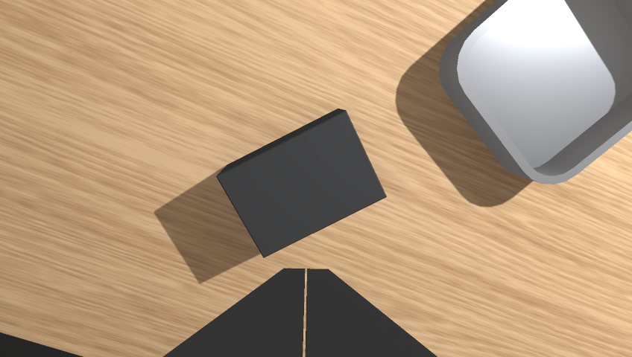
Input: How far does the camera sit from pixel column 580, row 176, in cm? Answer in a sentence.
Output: The camera sees pixel column 580, row 176 at a depth of 27.8 cm.
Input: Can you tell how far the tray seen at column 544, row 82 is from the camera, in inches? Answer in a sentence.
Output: The tray seen at column 544, row 82 appears at a camera distance of 10.1 in.
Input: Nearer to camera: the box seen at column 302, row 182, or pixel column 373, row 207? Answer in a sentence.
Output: Of pixel column 373, row 207 and the box seen at column 302, row 182, the one nearer the lens is the box seen at column 302, row 182.
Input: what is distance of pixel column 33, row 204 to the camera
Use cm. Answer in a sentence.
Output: The distance from the camera to pixel column 33, row 204 is 25.6 cm.
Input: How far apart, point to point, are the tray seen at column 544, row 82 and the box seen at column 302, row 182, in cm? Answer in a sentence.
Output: Measured point to point, the tray seen at column 544, row 82 and the box seen at column 302, row 182 are 18.3 cm apart.
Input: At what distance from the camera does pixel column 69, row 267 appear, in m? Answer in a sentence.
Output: Looking through the camera, pixel column 69, row 267 is about 0.267 m away.
